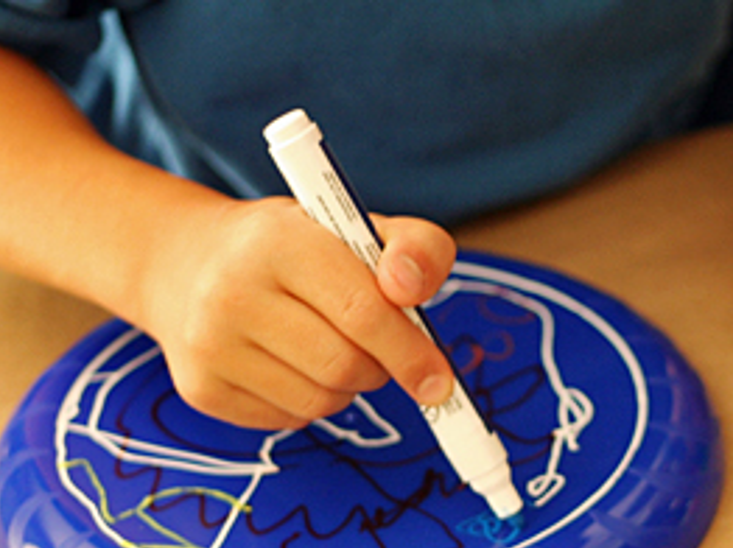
(1) What's the distance from my viewpoint to the marker in hand at pixel (367,247), in metres? Round it. Just the number.
Solution: 0.57
(2) I want to know how far the blue frisbee at pixel (362,504) is from the camera. Give it in metres. Round it. Just the number.
Solution: 0.61
(3) What's the end-to-end length of the marker in hand at pixel (367,247), in metres? Round it. Just the number.
Solution: 0.14
